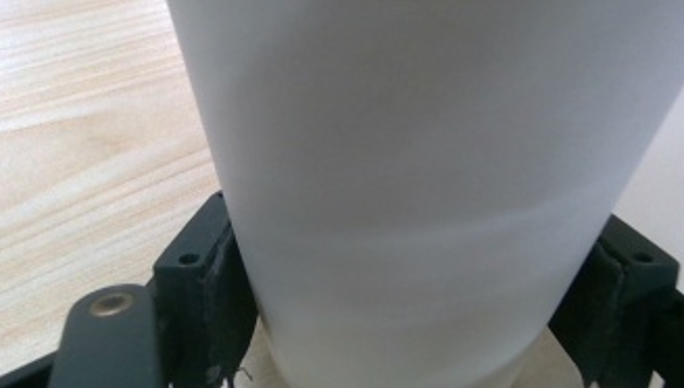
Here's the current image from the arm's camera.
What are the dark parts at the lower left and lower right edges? Gripper fingers
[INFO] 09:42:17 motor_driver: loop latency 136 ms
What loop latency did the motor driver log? The motor driver logged a loop latency of 136 ms.
Find the distance between the cup at pixel column 451, row 142 and the camera. Measure in mm. 44 mm
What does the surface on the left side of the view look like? Light wood grain
The spot at pixel column 153, row 332 is how far from the camera, in mm? 60 mm
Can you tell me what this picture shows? A close-up of a pale, tapered, cup-like object between the dark fingers of a gripper, with a light wood-grain surface behind it.
Which is farther from the spot the photo was taken from, the spot at pixel column 80, row 265 or the spot at pixel column 336, row 213? The spot at pixel column 80, row 265
